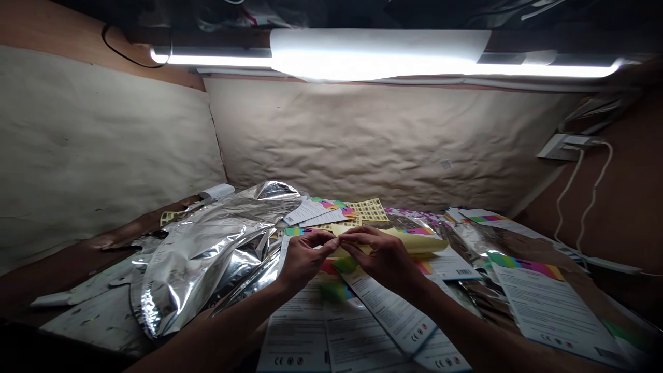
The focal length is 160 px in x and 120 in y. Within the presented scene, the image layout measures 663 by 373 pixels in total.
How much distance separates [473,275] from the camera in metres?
0.374

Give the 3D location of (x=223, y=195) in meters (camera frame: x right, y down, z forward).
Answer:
(-0.397, 0.050, 0.643)

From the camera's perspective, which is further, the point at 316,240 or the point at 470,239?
the point at 470,239

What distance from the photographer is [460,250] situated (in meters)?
0.462

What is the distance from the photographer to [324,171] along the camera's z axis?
648 mm

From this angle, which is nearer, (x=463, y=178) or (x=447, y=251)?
(x=447, y=251)

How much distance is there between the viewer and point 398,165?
0.578m

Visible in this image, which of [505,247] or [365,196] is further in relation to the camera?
[365,196]

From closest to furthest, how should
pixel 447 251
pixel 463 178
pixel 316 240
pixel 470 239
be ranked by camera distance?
pixel 316 240 < pixel 447 251 < pixel 470 239 < pixel 463 178

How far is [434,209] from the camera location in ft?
2.214

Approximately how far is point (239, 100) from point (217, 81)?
0.087 meters

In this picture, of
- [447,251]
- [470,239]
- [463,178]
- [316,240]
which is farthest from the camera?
[463,178]

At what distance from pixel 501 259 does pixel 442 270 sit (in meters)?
0.162

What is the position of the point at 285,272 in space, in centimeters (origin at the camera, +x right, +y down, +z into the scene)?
(-5.8, 17.5, 24.7)

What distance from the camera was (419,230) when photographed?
1.751 feet

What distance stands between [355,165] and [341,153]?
0.269ft

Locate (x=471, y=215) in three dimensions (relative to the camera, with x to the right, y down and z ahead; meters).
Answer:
(0.534, 0.139, 0.588)

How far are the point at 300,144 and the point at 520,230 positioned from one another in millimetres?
807

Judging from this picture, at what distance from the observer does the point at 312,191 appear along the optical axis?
70.9cm

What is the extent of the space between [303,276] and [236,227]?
0.334 meters

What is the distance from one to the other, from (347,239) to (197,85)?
2.409 feet

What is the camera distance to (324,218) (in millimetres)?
548

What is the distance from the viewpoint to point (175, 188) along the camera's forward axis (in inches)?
20.96
